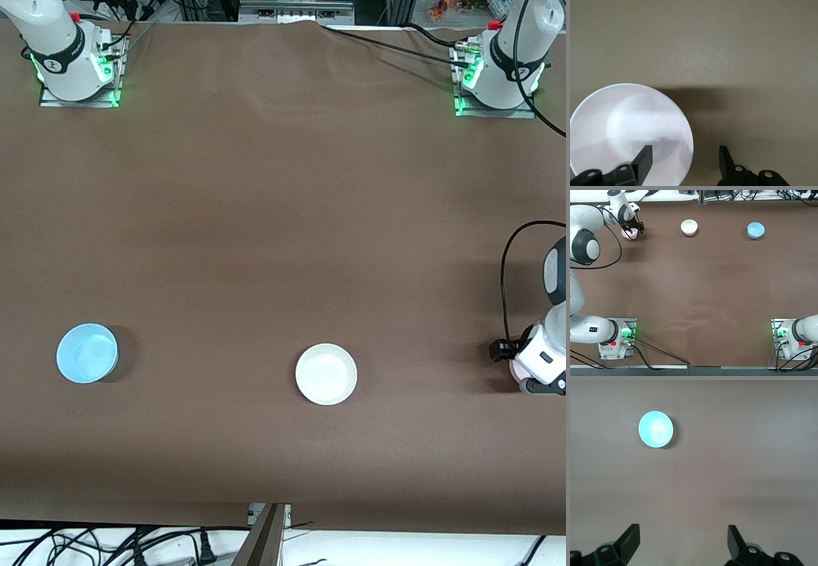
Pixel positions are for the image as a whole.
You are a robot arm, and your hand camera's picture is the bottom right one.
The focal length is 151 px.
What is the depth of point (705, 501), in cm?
59.2
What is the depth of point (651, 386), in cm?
52.5
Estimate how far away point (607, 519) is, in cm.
63.3
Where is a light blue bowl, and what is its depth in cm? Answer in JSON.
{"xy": [656, 428], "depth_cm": 54.7}
